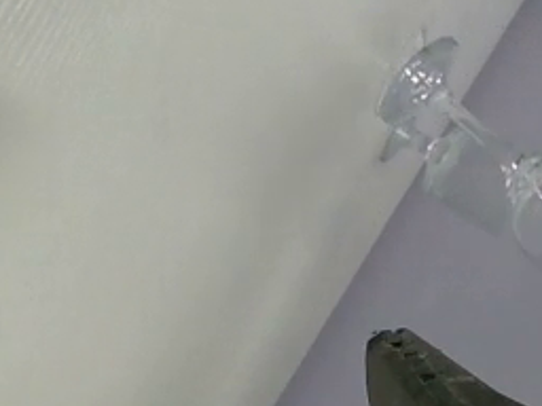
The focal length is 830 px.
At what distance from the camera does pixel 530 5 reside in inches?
38.60

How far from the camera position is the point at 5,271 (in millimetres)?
235

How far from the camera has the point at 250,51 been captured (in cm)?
31.2

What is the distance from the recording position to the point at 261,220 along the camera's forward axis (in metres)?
0.460

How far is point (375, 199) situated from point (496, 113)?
0.275 meters

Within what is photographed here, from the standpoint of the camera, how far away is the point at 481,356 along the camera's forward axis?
3.120 ft

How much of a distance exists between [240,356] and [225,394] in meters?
0.047

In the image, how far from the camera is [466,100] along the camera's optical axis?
3.230ft

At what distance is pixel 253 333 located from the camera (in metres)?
0.604

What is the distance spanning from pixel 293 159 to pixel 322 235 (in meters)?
0.206

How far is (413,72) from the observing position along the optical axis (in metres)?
0.588

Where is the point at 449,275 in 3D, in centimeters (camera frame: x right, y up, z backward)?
(20.5, -8.5, -96.8)

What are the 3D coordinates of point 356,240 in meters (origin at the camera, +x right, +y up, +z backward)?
(0.081, -0.036, -0.806)

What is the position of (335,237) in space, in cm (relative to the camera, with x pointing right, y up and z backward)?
(5.4, -3.0, -70.6)

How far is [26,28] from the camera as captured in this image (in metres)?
0.185

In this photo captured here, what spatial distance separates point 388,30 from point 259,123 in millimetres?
147

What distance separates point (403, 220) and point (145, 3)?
30.88 inches

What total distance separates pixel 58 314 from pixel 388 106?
14.26 inches
